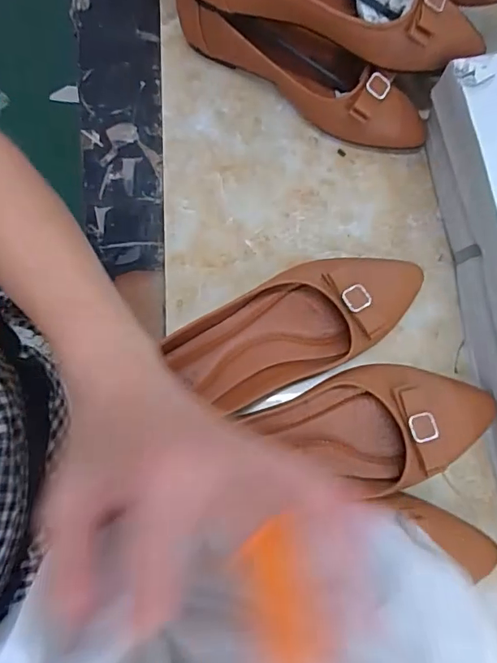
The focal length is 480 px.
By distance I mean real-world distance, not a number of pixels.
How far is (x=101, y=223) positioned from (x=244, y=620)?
36.7 centimetres

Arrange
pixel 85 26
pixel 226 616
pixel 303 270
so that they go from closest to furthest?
1. pixel 226 616
2. pixel 303 270
3. pixel 85 26

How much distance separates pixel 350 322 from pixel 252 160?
0.197 meters

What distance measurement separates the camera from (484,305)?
39.9 cm

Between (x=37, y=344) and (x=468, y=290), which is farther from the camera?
(x=37, y=344)

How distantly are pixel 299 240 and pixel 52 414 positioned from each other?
0.873ft

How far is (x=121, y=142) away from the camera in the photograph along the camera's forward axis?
48.1cm

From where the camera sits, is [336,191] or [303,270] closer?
[303,270]

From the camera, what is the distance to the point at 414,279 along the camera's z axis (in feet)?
1.318

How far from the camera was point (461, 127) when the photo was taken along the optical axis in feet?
1.271

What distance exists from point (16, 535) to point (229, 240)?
0.283 m

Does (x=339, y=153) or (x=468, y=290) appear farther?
(x=339, y=153)

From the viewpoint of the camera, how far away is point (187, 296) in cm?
43.7

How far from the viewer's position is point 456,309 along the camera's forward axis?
0.428 metres

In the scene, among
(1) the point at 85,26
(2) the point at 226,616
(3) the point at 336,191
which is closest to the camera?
(2) the point at 226,616

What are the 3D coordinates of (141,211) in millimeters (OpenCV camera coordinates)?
(-103, -123, 467)

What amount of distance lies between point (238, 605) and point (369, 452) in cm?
20.3

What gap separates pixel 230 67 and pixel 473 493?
0.460m

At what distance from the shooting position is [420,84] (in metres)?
0.454

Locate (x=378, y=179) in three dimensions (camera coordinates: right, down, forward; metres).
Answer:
(0.129, -0.154, 0.456)

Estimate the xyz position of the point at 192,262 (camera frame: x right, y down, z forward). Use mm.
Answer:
(-50, -70, 443)

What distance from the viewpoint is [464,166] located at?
0.396 meters

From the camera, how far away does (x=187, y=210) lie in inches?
17.84
